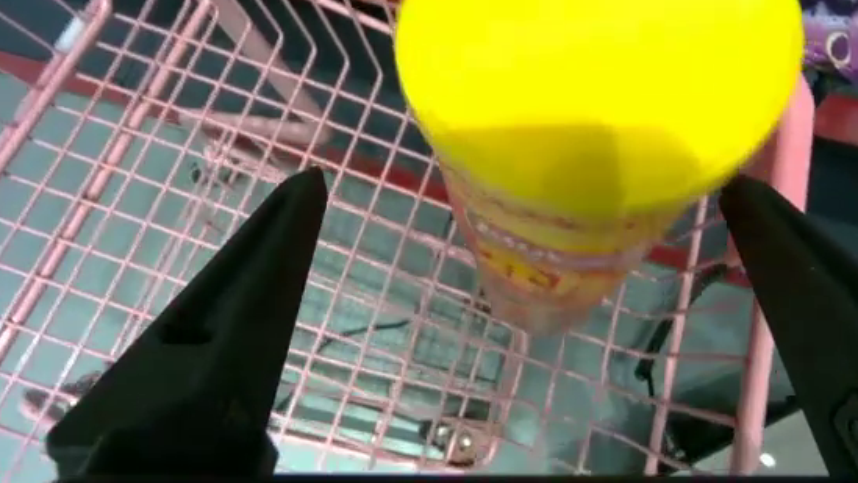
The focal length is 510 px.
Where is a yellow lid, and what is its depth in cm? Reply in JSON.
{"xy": [599, 38], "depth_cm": 8.2}
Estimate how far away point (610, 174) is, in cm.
7.8
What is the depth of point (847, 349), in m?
0.081
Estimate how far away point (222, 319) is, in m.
0.080
